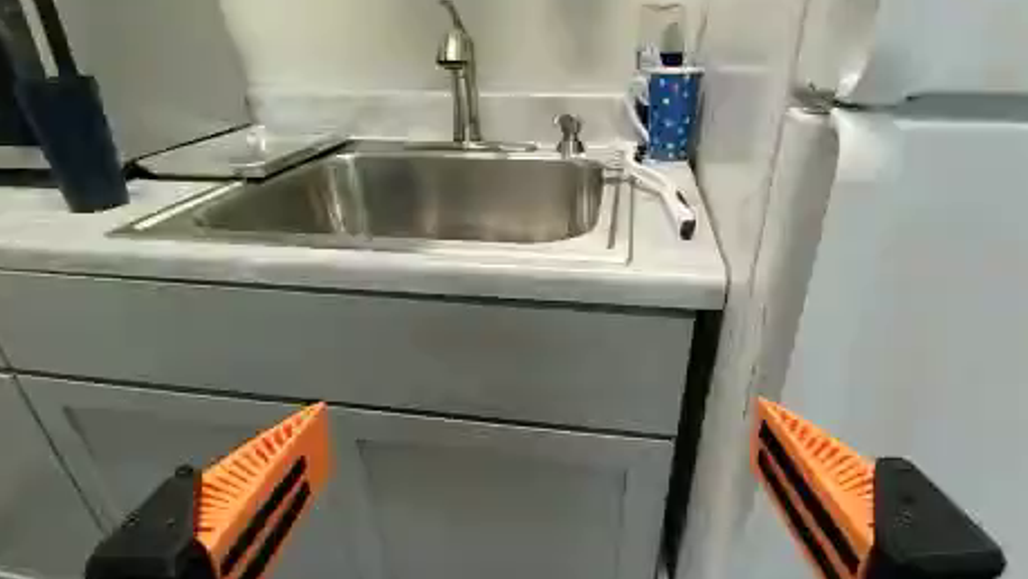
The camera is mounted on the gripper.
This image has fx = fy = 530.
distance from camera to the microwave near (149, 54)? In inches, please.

33.4in.

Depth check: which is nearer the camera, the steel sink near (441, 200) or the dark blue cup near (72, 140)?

The dark blue cup.

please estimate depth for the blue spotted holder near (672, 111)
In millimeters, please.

849mm.

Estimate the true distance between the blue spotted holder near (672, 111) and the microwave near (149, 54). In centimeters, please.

84.4cm.

